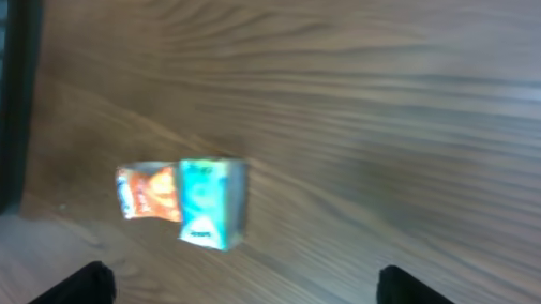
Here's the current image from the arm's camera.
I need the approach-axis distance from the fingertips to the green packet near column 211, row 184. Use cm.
17.1
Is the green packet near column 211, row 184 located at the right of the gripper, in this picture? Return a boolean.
False
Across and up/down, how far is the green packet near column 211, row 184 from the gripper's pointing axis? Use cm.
left 3.4, down 6.6
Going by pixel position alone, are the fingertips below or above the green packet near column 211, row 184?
Below
